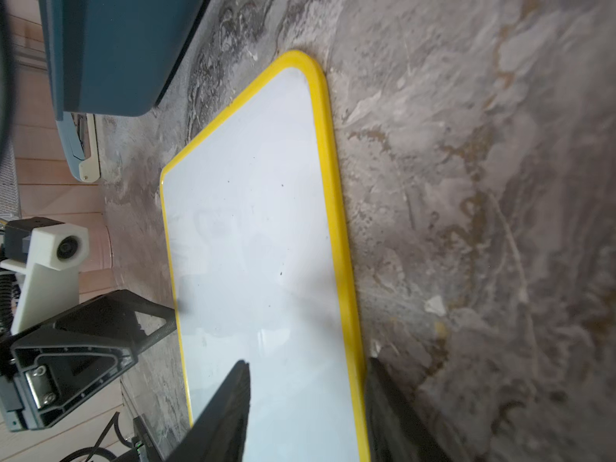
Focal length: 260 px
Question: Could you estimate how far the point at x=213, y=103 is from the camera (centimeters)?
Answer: 16.9 cm

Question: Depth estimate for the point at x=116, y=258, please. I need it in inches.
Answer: 20.8 in

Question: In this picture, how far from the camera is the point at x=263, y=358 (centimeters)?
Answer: 15.0 cm

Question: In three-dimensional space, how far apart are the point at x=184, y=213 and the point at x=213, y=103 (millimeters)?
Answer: 90 mm

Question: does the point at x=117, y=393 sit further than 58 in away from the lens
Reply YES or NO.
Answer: NO

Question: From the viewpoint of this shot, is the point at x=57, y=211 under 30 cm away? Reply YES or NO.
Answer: NO

